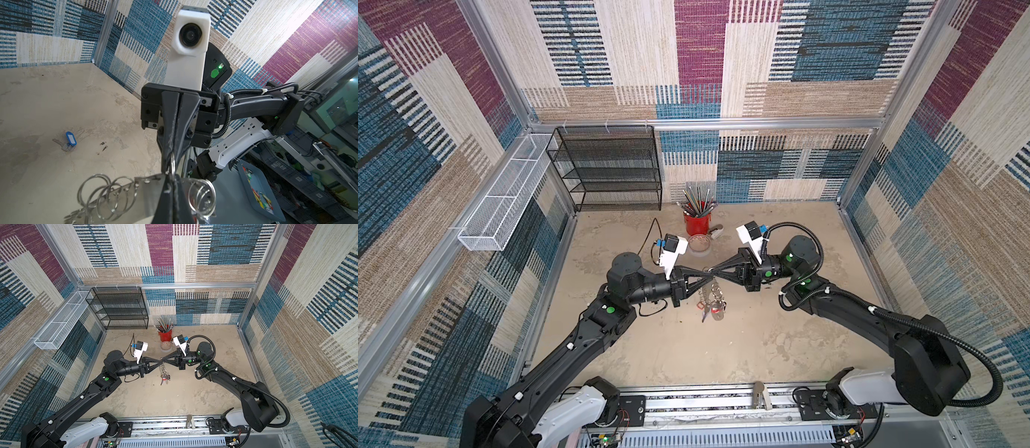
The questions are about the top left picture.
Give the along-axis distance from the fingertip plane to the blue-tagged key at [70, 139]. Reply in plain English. For the fingertips to be even with the blue-tagged key at [70, 139], the arm must advance 23.4 centimetres.
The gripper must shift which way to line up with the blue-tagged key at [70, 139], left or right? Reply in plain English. To grasp the blue-tagged key at [70, 139], the jaws have to slide left.
